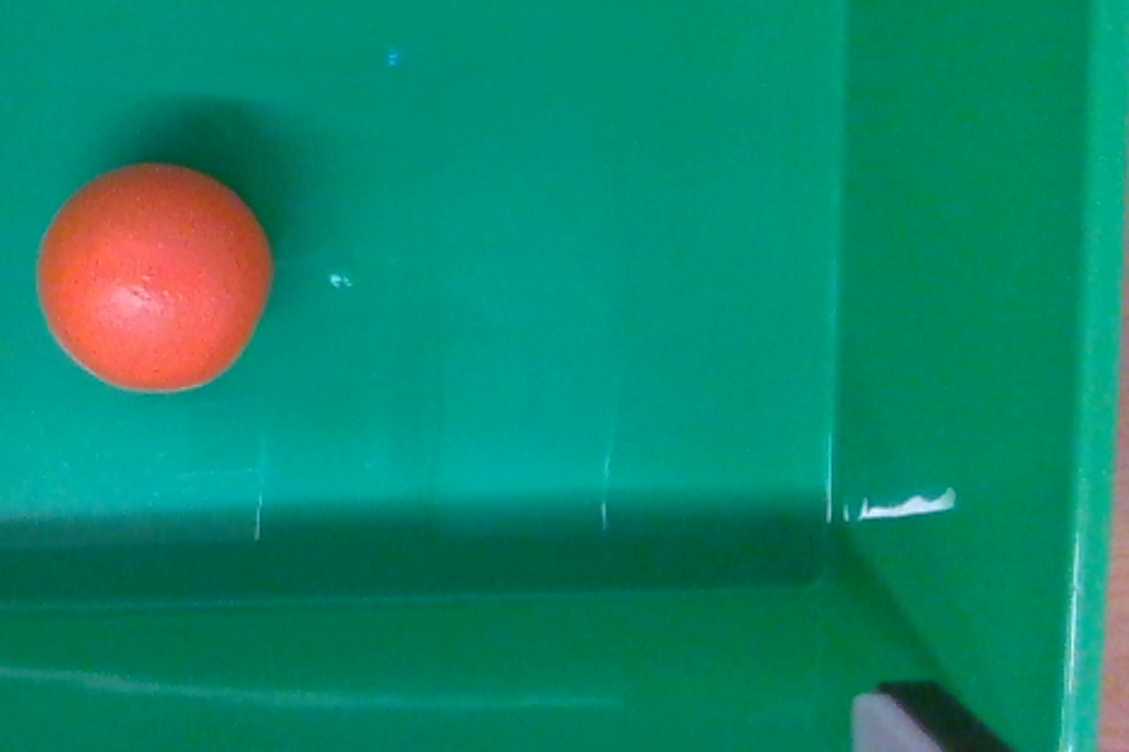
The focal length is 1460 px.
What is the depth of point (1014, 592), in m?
0.420
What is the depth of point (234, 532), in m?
0.512
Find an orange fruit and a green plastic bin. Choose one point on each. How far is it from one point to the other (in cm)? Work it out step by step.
Orange fruit: pixel (154, 277), depth ≈ 43.8 cm
Green plastic bin: pixel (952, 200), depth ≈ 44.4 cm
Gap in the image plane ≈ 24.0 cm
Depth gap = 44.4 - 43.8 = 0.6 cm
Total distance = sqrt(gap in the image plane^2 + depth gap^2) = sqrt(24.0^2 + 0.6^2) = 24.0 cm
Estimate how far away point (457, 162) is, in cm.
50.4
